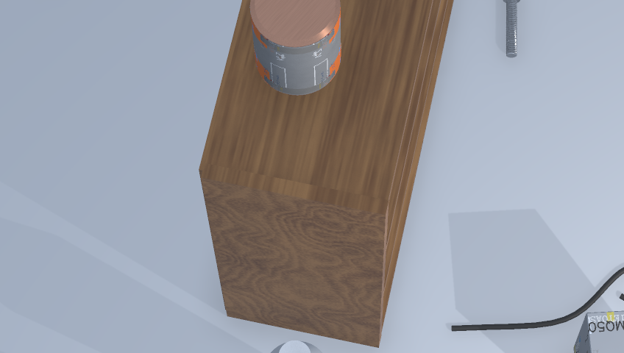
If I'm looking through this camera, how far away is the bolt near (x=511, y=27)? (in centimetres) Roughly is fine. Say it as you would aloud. two hundred twenty-four centimetres
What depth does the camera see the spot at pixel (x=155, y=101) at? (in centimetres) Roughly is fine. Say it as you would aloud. two hundred twenty-three centimetres
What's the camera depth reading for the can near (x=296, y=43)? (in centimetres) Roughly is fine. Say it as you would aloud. one hundred sixty-nine centimetres
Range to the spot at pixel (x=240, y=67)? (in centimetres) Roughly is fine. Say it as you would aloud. one hundred eighty centimetres
